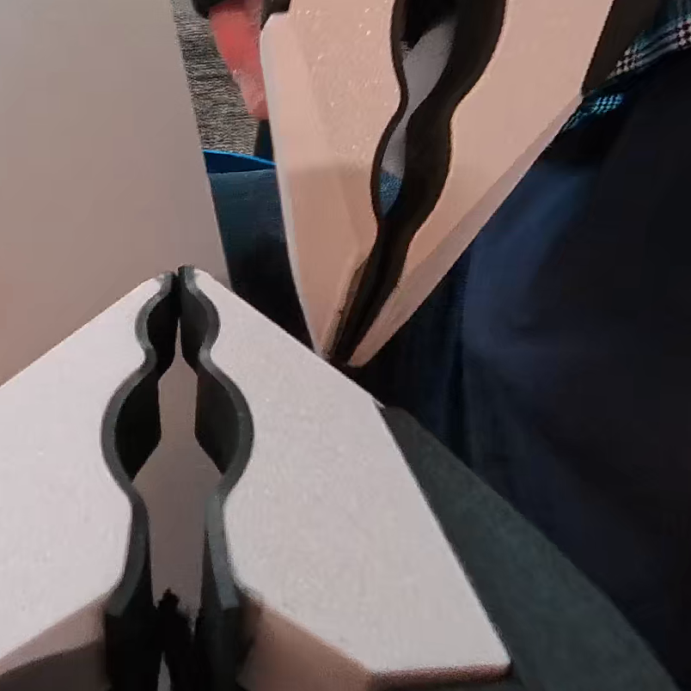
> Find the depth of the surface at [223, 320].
11.4 cm
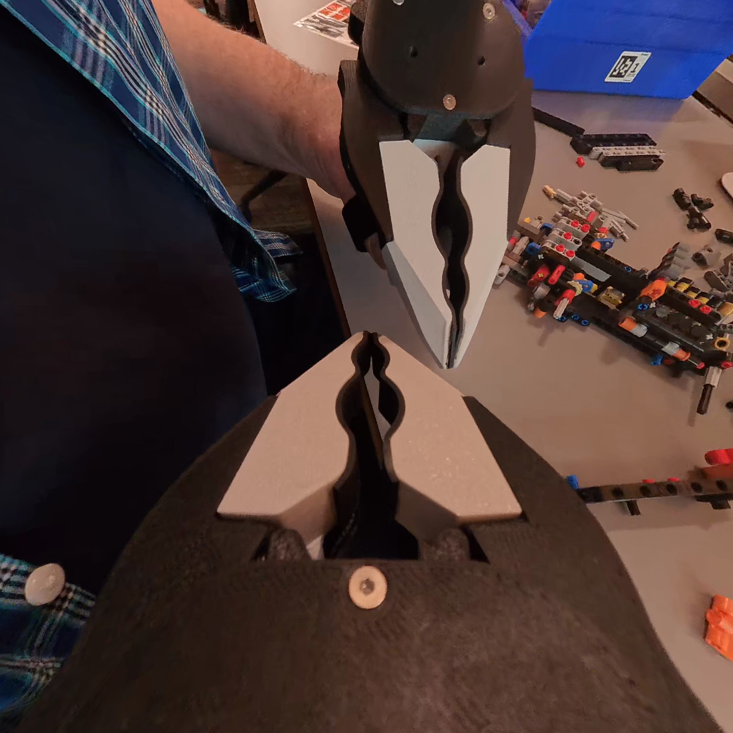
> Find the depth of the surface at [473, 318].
14.9 cm
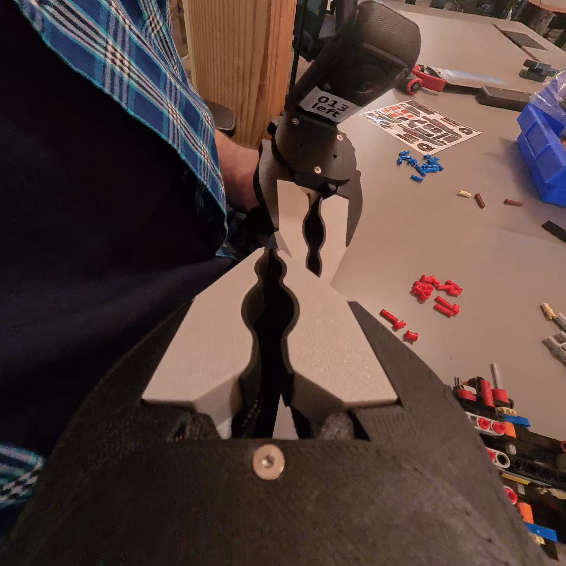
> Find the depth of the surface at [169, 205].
16.4 cm
